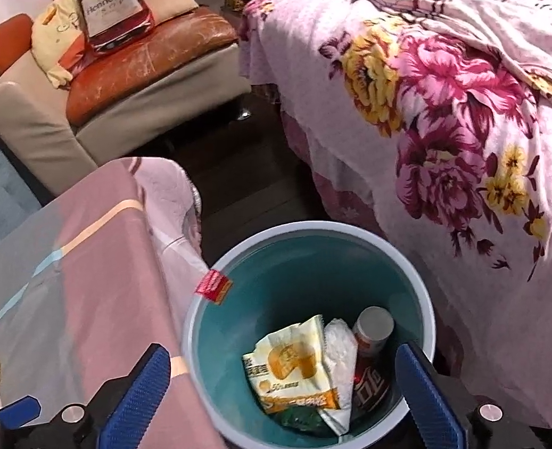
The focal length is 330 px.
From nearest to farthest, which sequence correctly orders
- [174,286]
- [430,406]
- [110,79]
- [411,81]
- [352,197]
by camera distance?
1. [430,406]
2. [411,81]
3. [174,286]
4. [352,197]
5. [110,79]

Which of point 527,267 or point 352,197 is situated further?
point 352,197

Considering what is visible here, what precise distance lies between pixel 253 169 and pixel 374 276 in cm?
85.0

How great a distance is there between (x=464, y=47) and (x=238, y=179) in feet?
3.002

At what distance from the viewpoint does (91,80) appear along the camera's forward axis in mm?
988

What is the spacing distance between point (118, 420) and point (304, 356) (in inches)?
12.03

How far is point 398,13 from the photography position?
1.187 feet

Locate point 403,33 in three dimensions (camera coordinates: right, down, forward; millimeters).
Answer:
(144, -226, 314)

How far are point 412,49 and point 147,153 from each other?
112.5cm

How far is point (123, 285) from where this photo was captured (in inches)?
11.26

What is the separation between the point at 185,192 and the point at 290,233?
0.305 m

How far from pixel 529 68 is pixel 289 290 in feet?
1.251

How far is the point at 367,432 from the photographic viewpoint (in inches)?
8.26

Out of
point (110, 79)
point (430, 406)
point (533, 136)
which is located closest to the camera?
point (430, 406)

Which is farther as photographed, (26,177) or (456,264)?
(26,177)

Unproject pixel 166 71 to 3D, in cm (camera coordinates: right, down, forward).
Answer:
(-35.9, -51.4, 96.3)

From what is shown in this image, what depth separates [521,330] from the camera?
0.200 meters

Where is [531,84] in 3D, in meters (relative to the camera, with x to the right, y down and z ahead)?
(0.226, -0.135, 0.209)

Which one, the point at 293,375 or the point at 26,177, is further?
the point at 26,177

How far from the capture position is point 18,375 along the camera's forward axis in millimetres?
251

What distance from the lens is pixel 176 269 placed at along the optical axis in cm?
39.9

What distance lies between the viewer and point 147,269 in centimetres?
29.5

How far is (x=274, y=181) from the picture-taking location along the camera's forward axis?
42.49 inches
